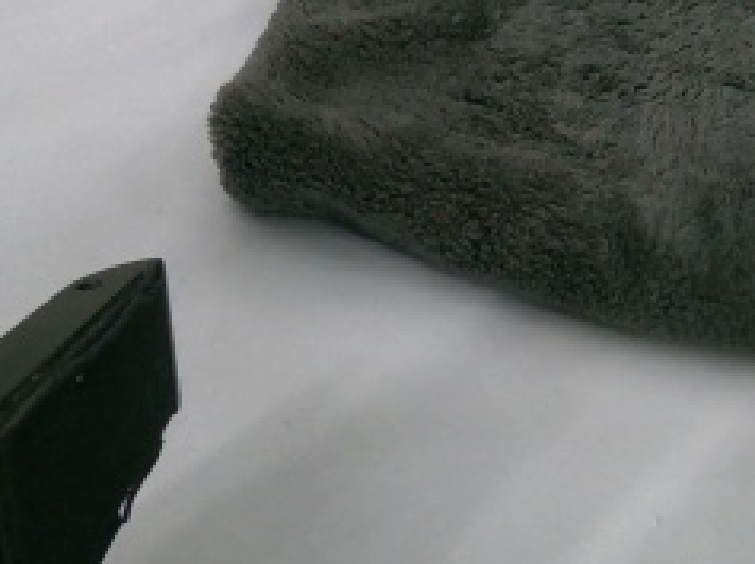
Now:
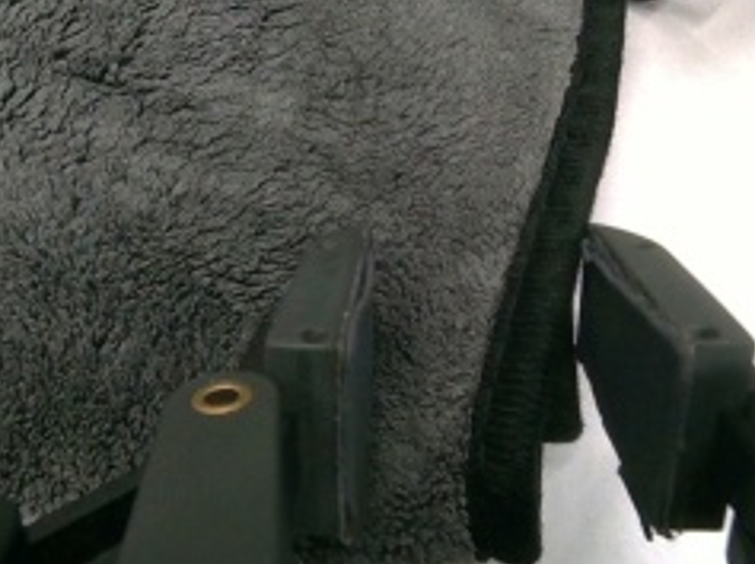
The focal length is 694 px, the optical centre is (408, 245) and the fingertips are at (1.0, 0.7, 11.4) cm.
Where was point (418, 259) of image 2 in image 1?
out of view
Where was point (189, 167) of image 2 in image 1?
out of view
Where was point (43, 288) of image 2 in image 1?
out of view
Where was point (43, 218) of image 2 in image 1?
[751, 164]
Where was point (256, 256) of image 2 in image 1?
out of view
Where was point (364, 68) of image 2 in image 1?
out of view
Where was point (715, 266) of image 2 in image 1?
out of view
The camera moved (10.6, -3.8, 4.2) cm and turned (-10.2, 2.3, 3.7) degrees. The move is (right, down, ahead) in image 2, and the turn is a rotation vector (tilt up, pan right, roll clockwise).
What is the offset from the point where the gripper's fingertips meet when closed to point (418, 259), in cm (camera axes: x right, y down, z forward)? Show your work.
Match in image 1: out of view, so can't triangulate
Depth: about 9.3 cm
Right of the camera = (x - centre x) * depth / focal length = (418 - 408) * 9.3 / 694 = 0.1 cm
Down from the camera = (y - centre y) * depth / focal length = (259 - 245) * 9.3 / 694 = 0.2 cm
From the fingertips = (right, down, depth) - fingertips = (0.1, 0.2, 9.3) - (1.0, 0.7, 11.4) = (-0.9, -0.5, -2.1) cm
Would the fingertips close on that exact spot? maybe
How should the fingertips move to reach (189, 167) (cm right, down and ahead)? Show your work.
Match in image 1: out of view, so can't triangulate
Depth: about 9.4 cm
Right of the camera = (x - centre x) * depth / focal length = (189 - 408) * 9.4 / 694 = -3.0 cm
Down from the camera = (y - centre y) * depth / focal length = (167 - 245) * 9.4 / 694 = -1.1 cm
From the fingertips = (right, down, depth) - fingertips = (-3.0, -1.1, 9.4) - (1.0, 0.7, 11.4) = (-4.0, -1.8, -2.0) cm
Would the fingertips close on that exact spot? no
